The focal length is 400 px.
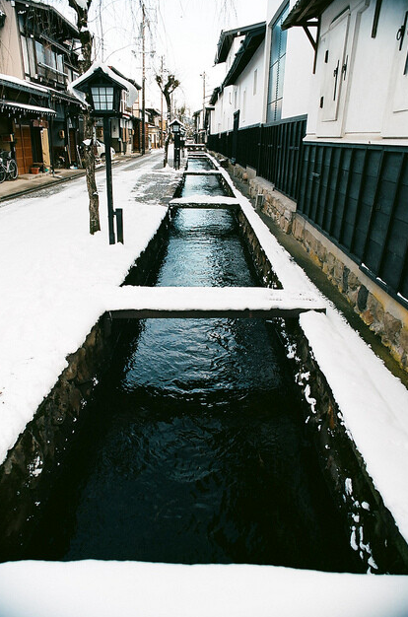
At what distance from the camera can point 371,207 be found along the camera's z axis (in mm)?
5265

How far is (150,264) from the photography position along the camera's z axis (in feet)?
29.5

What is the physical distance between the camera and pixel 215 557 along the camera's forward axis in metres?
3.05

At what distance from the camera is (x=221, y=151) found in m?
38.9

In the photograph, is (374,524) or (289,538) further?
(289,538)

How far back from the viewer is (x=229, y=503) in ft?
11.5

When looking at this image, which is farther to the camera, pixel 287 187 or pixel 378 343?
pixel 287 187

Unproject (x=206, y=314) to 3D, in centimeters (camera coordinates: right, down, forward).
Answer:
(3, 8, 514)

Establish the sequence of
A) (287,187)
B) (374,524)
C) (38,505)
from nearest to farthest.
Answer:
1. (374,524)
2. (38,505)
3. (287,187)

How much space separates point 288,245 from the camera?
28.8 feet

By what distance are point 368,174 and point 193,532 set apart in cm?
478

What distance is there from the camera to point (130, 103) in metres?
7.40

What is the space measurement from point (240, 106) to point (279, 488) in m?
24.4

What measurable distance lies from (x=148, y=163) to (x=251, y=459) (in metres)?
33.3

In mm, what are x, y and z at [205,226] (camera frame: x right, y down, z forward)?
(49, -2819, 13711)

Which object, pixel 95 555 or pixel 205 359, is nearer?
pixel 95 555

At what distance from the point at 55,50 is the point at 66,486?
29546mm

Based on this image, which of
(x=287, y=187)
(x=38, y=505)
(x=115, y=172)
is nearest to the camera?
(x=38, y=505)

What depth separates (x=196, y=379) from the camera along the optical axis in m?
5.21

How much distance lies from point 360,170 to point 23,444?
5.37m

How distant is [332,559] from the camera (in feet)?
10.0

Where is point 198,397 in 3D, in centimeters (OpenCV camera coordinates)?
(-7, 109, 489)

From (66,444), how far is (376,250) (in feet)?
13.9
